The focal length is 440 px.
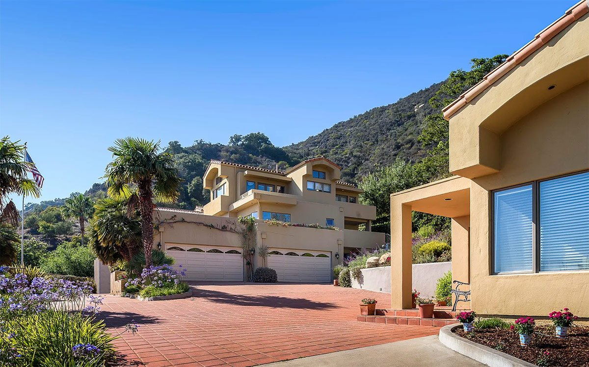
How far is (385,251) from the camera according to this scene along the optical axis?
2253 centimetres

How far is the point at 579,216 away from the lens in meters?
7.38

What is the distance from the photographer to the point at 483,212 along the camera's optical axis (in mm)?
8898

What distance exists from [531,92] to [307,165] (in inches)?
1086

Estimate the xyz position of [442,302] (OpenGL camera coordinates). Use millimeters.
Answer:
(4309, -3447, -12641)

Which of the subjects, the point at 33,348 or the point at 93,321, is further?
the point at 93,321

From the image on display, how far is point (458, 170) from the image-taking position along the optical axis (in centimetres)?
889

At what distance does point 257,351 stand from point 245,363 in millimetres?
806

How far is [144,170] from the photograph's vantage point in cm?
1703

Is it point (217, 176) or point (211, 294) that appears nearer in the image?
point (211, 294)

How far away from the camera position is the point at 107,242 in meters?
20.3

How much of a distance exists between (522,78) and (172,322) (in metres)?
8.65

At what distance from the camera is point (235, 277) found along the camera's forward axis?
26.5 m

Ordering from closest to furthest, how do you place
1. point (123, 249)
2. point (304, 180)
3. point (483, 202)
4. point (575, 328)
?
point (575, 328), point (483, 202), point (123, 249), point (304, 180)

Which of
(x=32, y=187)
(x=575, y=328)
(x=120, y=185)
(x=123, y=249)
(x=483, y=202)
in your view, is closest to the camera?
(x=575, y=328)

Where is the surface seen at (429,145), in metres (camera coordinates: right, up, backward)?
(15.90, 4.46, -51.41)

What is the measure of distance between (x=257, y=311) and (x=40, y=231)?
5959cm

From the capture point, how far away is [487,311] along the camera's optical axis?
8.55 meters

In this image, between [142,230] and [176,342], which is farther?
[142,230]

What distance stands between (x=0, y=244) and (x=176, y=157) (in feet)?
206

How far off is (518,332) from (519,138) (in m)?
3.92

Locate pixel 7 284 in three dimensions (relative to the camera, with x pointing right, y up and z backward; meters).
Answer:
(-5.54, -1.95, -8.39)

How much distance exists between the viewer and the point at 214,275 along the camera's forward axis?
25.6 meters
